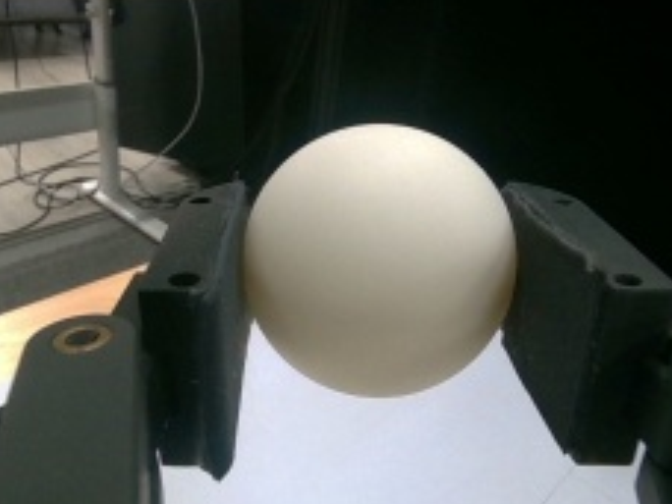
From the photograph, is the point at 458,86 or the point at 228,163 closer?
the point at 458,86

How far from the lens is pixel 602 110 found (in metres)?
1.129

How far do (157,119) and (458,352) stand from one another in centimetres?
225.3

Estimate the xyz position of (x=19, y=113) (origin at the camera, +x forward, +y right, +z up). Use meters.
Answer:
(1.889, -0.927, 0.404)

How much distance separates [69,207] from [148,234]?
340 mm

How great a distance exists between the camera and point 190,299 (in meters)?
0.079

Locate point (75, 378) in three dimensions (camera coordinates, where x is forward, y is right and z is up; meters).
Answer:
(0.069, -0.029, -0.014)

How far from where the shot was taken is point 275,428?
1.338 ft

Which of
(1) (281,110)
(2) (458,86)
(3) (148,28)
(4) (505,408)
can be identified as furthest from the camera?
(3) (148,28)

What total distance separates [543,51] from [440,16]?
0.360m

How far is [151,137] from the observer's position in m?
2.258

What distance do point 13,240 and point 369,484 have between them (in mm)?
1893

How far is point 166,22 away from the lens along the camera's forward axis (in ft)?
6.722

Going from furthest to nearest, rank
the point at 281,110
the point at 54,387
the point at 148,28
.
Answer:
1. the point at 148,28
2. the point at 281,110
3. the point at 54,387

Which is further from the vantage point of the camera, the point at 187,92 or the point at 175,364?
the point at 187,92

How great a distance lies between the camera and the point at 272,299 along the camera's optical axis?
0.341 feet

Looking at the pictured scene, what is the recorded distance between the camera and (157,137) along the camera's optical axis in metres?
2.247

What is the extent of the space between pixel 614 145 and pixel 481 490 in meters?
0.887

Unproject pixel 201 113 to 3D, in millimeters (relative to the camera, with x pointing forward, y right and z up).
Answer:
(2103, -434, 446)

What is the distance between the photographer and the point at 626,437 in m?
0.088

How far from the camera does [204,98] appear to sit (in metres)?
2.073

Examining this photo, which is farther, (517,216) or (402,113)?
(402,113)

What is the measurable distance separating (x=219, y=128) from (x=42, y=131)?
535 millimetres
